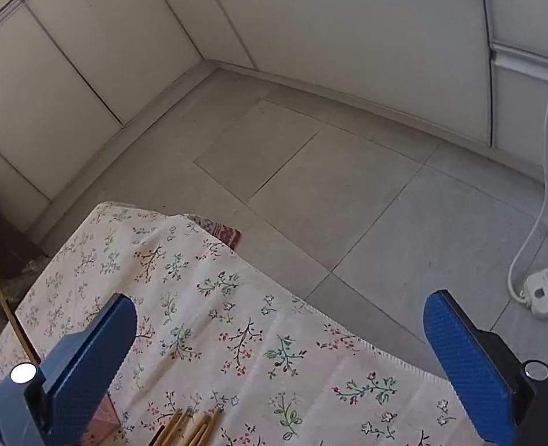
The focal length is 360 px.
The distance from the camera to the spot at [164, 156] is 114 centimetres.
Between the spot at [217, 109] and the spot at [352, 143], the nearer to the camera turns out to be the spot at [352, 143].
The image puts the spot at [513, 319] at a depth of 45 centimetres.
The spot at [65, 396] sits 7 centimetres from the camera.
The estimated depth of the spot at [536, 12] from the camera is 28 centimetres.
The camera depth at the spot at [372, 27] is 53 centimetres.
